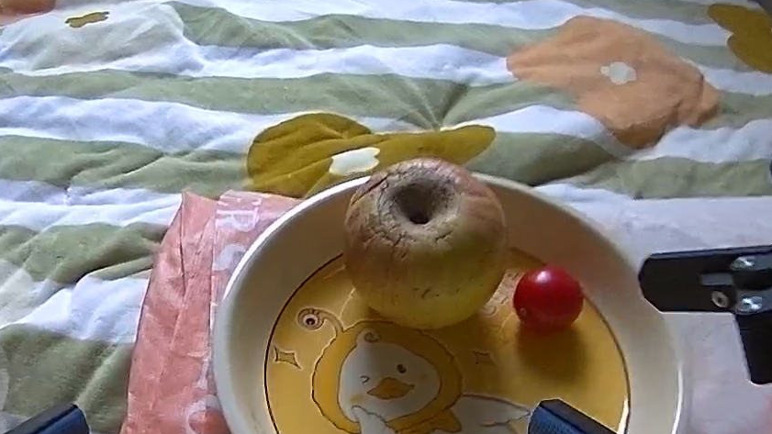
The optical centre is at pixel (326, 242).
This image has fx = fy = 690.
Input: Identify the wrinkled yellow-green apple and give its position relative to the camera as x, y, z in mm, using the axes x right, y down, z forward.
Output: (46, -4, 266)
